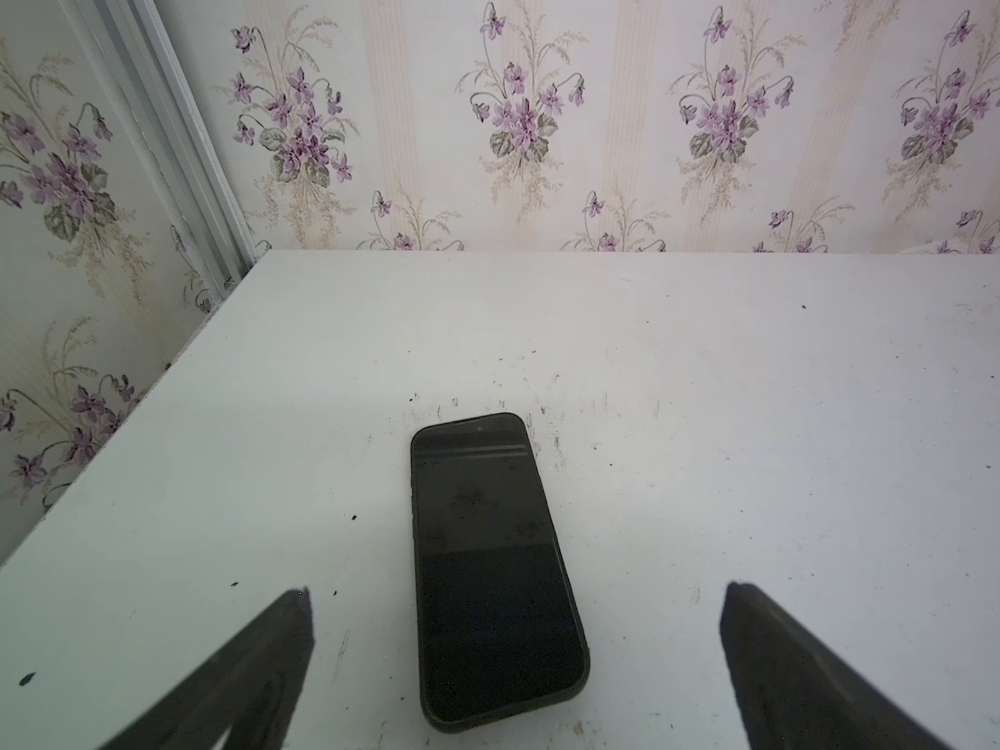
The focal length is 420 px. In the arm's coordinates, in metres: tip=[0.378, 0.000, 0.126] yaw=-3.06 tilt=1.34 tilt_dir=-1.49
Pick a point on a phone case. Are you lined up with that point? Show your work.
Phone case: pixel (572, 691)
Where the gripper would land, going straight down: (523, 745)
Error right in the picture ≈ 0.021 m
Error up in the picture ≈ 0.016 m
Picture right, in the arm's axes = (cos(yaw), sin(yaw)) = (cos(-3.06), sin(-3.06)) = (-0.997, -0.082)
Picture up, in the arm's axes = (-sin(yaw), cos(yaw)) = (0.082, -0.997)
Move = error right × picture right + error up × picture up = 0.021 × (-0.997, -0.082) + 0.016 × (0.082, -0.997) = (-0.020, -0.018) m
Target = tip + move = (0.378, 0.000) + (-0.020, -0.018) = (0.358, -0.018) m
Distance to move = √((-0.020)² + (-0.018)²) = 0.027 m
Lined up (within 0.02 m)? 0.027 ≥ 0.02, so no
